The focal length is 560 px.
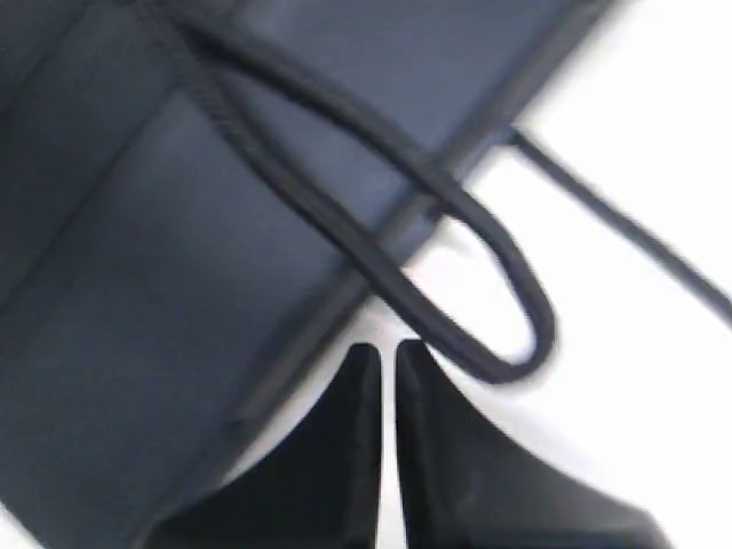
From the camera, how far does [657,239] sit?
7.56 inches

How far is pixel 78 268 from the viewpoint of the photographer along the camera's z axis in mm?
164

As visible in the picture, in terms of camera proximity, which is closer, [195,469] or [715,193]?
[195,469]

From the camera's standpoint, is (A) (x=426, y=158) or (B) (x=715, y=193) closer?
(A) (x=426, y=158)

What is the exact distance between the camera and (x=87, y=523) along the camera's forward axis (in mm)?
158

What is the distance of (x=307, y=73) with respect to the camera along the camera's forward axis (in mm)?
153

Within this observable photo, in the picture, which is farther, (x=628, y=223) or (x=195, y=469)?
(x=628, y=223)

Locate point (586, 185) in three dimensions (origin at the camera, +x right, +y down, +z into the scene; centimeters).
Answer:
(7.7, -2.3, 19.6)

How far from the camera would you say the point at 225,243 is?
0.519 feet

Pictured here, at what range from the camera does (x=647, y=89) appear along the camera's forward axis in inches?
7.70

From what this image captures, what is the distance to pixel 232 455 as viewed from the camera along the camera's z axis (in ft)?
0.522

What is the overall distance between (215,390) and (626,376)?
133mm

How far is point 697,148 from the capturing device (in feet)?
0.631

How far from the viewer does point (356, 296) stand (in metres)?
0.155

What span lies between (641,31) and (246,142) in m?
0.142

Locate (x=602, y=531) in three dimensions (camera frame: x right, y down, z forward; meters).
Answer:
(0.021, 0.025, 0.051)

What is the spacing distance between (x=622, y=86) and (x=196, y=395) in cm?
17.2

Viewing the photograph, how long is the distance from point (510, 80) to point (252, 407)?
0.366 ft

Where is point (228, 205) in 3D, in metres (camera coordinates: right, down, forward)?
(-0.038, -0.013, 0.159)

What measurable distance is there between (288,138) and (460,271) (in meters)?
0.080

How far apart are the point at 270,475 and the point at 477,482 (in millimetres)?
24
